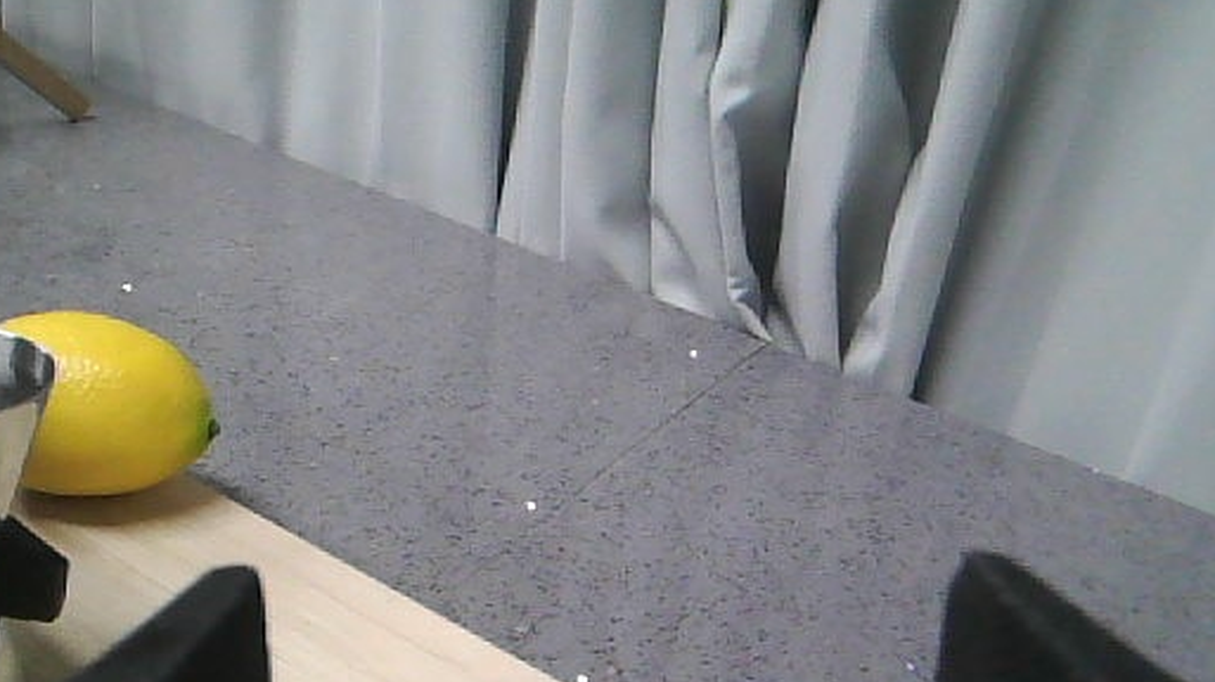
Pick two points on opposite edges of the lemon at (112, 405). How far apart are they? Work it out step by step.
Physical size ≈ 6.4 cm
Endpoints: (97, 314), (127, 493)
Size in pixels = √((127 - 97)² + (493 - 314)²) = 181 px
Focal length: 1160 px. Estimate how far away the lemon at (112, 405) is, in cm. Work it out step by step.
Depth = focal length · physical size / size in pixels = 1160 · 6.4 / 181 = 41.0 cm
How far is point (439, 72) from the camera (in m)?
0.737
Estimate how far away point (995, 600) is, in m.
0.102
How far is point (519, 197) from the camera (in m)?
0.737
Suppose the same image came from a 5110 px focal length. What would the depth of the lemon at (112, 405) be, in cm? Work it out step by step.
Depth = focal length · physical size / size in pixels = 5110 · 6.4 / 181 = 180.7 cm
